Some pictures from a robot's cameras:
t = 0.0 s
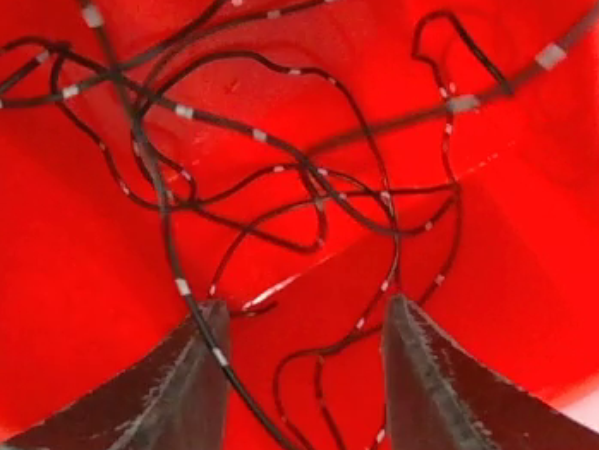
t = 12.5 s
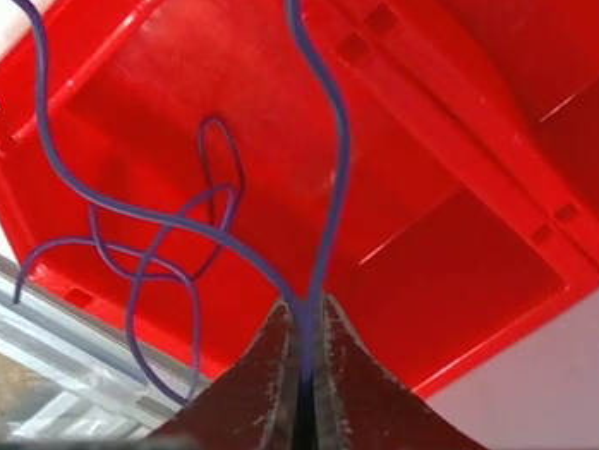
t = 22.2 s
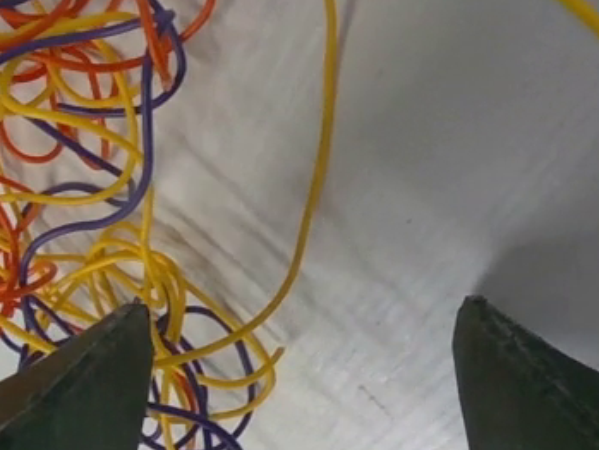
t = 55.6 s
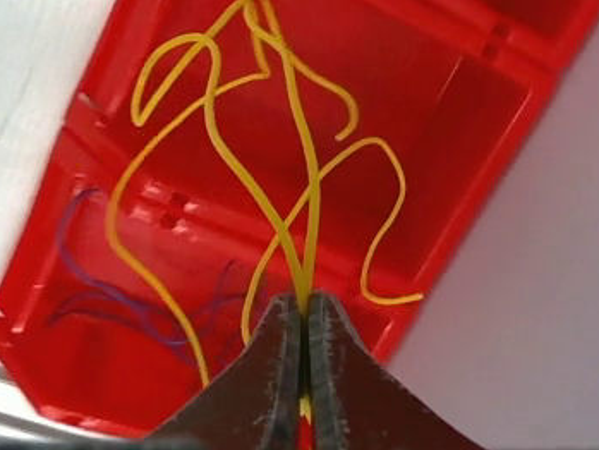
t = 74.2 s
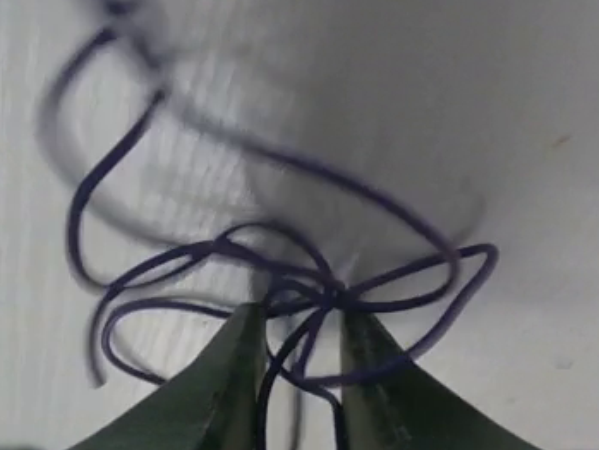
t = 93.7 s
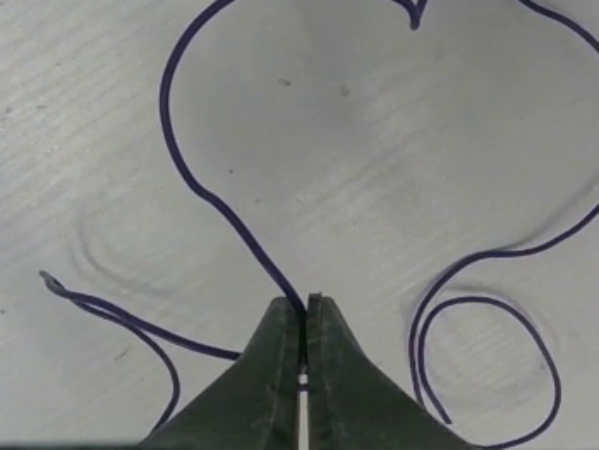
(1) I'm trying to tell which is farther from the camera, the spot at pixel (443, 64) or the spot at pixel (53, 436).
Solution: The spot at pixel (53, 436).
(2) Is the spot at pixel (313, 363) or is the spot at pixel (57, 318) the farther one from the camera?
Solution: The spot at pixel (57, 318).
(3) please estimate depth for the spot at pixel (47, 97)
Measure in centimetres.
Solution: 20.2 cm.
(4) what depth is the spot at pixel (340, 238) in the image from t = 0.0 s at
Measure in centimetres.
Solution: 22.3 cm.
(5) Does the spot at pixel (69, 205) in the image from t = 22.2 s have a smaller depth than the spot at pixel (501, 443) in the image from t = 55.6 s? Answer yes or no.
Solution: Yes.
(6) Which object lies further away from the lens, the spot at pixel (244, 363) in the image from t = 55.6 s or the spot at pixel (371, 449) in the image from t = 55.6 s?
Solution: The spot at pixel (244, 363) in the image from t = 55.6 s.
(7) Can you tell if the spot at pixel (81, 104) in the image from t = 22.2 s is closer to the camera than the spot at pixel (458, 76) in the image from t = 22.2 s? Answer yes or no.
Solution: No.
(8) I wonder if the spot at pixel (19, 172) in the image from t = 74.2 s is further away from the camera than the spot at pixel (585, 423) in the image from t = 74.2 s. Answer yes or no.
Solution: No.
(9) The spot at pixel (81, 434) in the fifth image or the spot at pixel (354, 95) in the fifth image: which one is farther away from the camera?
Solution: The spot at pixel (81, 434) in the fifth image.
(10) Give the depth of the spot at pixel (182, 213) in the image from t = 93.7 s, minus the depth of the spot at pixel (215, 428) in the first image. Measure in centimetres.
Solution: 9.2 cm.
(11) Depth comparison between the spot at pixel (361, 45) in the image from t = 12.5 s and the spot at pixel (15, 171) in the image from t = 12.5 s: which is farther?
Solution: The spot at pixel (15, 171) in the image from t = 12.5 s.
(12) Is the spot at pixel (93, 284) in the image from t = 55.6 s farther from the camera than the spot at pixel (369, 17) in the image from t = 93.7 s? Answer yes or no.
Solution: Yes.
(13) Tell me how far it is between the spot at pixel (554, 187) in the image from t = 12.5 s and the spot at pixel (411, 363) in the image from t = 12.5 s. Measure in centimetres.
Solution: 8.8 cm.
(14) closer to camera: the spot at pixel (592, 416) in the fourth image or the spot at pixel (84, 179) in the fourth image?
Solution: The spot at pixel (592, 416) in the fourth image.
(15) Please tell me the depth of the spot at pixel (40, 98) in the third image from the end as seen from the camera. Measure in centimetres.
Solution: 36.1 cm.
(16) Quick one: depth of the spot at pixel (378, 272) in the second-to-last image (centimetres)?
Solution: 14.3 cm.
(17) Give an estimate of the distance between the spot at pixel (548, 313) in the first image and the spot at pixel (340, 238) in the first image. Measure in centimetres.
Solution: 6.3 cm.
